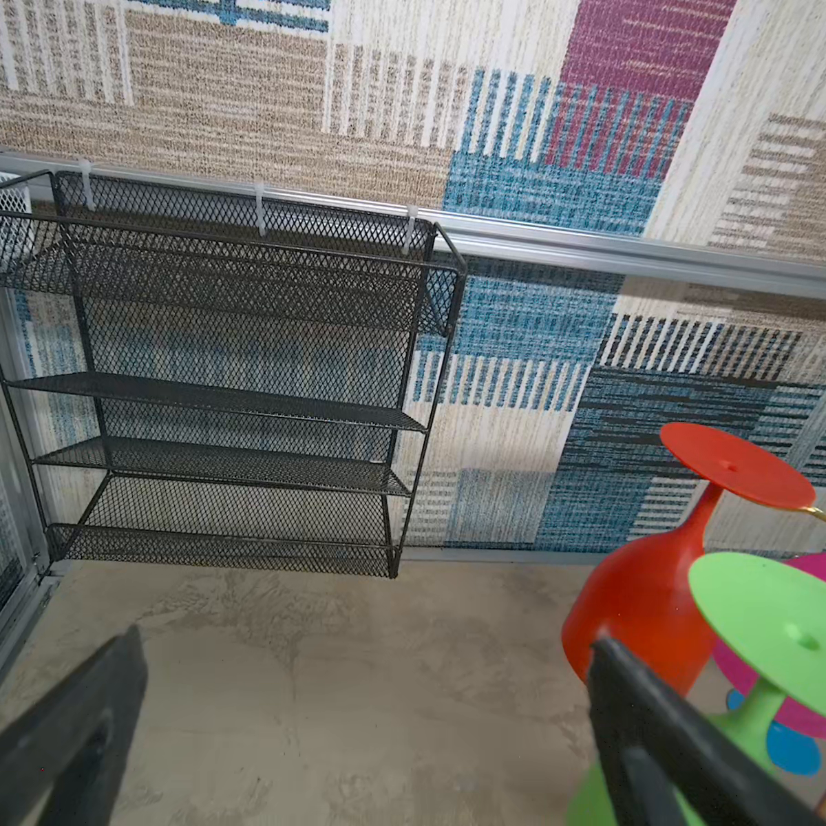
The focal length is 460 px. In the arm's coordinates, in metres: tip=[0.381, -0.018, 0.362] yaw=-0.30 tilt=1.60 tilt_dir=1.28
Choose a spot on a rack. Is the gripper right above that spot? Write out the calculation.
Rack: pixel (191, 391)
Going straight down, the gripper lands: below the picture
Gap right in the picture ~ -0.152 m
Gap up in the picture ~ 0.350 m
Picture right, in the arm's axes = (cos(yaw), sin(yaw)) = (cos(-0.30), sin(-0.30)) = (0.955, -0.296)
Picture up, in the arm's axes = (-sin(yaw), cos(yaw)) = (0.296, 0.955)
Move = gap right * picture right + gap up * picture up = -0.152 * (0.955, -0.296) + 0.350 * (0.296, 0.955) = (-0.042, 0.379) m
New position = tip + move = (0.381, -0.018) + (-0.042, 0.379) = (0.339, 0.361) m
Distance to move = sqrt((-0.042)**2 + 0.379**2) = 0.381 m
Lined up (within 0.02 m)? 0.381 >= 0.02, so no
